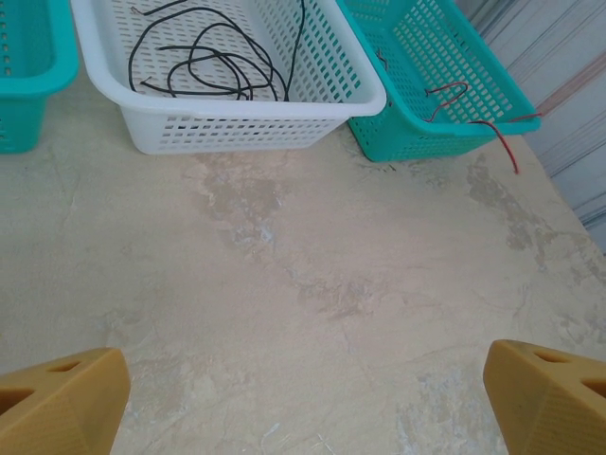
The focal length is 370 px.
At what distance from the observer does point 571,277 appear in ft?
1.74

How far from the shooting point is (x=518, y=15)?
0.73m

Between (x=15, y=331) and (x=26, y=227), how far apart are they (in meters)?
0.08

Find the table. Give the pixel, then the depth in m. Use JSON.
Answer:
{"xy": [312, 284], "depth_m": 0.353}

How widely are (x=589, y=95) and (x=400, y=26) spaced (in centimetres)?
35.8

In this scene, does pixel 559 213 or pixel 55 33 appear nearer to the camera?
pixel 55 33

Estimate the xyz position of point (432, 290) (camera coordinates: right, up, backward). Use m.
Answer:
(0.148, -0.073, -0.410)

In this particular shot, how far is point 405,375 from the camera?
345 mm

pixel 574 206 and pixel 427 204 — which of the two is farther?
pixel 574 206

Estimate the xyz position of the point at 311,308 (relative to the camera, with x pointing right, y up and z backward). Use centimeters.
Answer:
(1.2, -7.7, -34.0)

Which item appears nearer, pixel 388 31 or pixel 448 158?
pixel 448 158

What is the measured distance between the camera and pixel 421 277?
0.41 meters

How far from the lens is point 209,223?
0.34 m

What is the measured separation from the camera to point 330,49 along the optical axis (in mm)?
413

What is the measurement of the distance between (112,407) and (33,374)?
2.0cm

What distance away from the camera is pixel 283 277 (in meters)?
0.34

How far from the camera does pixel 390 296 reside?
383mm

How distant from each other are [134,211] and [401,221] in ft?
0.96
